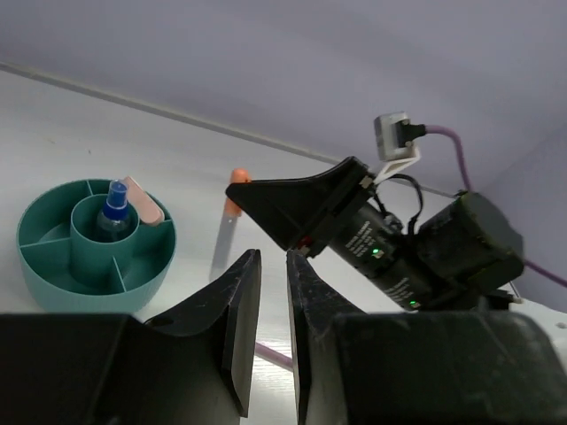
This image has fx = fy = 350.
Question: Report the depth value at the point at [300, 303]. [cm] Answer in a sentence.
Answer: Relative to the camera, the point at [300, 303] sits at a depth of 8.7 centimeters.

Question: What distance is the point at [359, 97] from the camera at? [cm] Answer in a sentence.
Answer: Measured from the camera, the point at [359, 97] is 71.0 centimeters away.

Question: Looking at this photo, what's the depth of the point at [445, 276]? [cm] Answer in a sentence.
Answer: The camera is separated from the point at [445, 276] by 27.6 centimeters.

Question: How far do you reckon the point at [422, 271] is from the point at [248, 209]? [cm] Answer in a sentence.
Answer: The estimated distance from the point at [248, 209] to the point at [422, 271] is 15.9 centimeters.

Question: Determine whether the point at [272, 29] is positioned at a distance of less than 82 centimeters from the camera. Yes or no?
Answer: Yes

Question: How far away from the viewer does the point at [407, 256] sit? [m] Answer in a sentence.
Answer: In this image, the depth of the point at [407, 256] is roughly 0.296 meters.

